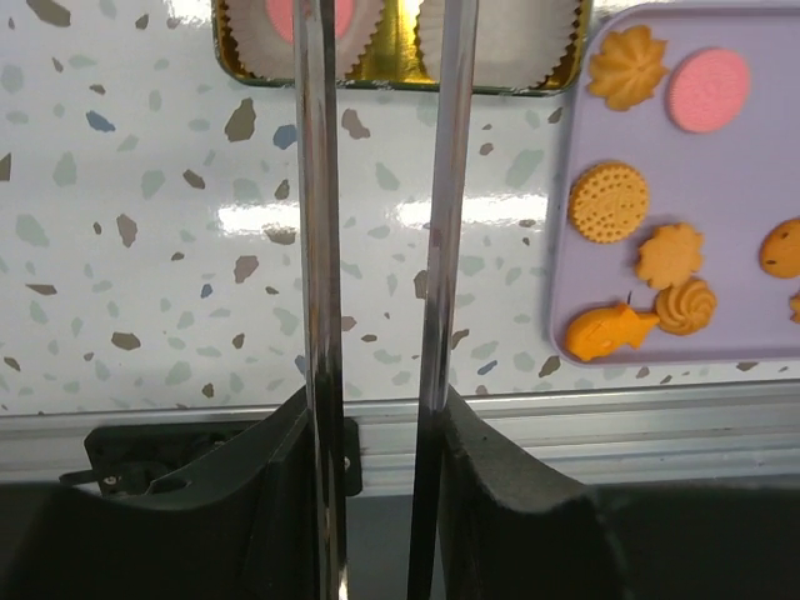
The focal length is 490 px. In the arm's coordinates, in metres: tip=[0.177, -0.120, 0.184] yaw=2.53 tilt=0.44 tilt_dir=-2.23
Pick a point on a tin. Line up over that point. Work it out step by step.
Tin: pixel (250, 76)
Where the gripper would land: (384, 233)
Offset right in the image ≈ -0.063 m
Offset up in the image ≈ 0.089 m
Image right, in the arm's axes = (cos(yaw), sin(yaw)) = (cos(2.53), sin(2.53)) = (-0.819, 0.574)
Image up, in the arm's axes = (-sin(yaw), cos(yaw)) = (-0.574, -0.819)
Move = offset right * image right + offset up * image up = -0.063 * (-0.819, 0.574) + 0.089 * (-0.574, -0.819) = (0.001, -0.109) m
Goal = tip + move = (0.177, -0.120) + (0.001, -0.109) = (0.178, -0.229) m
Length of the move = sqrt(0.001^2 + (-0.109)^2) = 0.109 m
Lined up already (within 0.02 m)? 0.109 >= 0.02, so no
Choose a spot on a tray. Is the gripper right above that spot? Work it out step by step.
Tray: pixel (738, 188)
Where the gripper would land: (384, 233)
Offset right in the image ≈ 0.223 m
Offset up in the image ≈ 0.032 m
Image right, in the arm's axes = (cos(yaw), sin(yaw)) = (cos(2.53), sin(2.53)) = (-0.819, 0.574)
Image up, in the arm's axes = (-sin(yaw), cos(yaw)) = (-0.574, -0.819)
Move = offset right * image right + offset up * image up = 0.223 * (-0.819, 0.574) + 0.032 * (-0.574, -0.819) = (-0.201, 0.102) m
Goal = tip + move = (0.177, -0.120) + (-0.201, 0.102) = (-0.024, -0.018) m
Length of the move = sqrt((-0.201)^2 + 0.102^2) = 0.225 m
Lined up (within 0.02 m)? 0.225 >= 0.02, so no
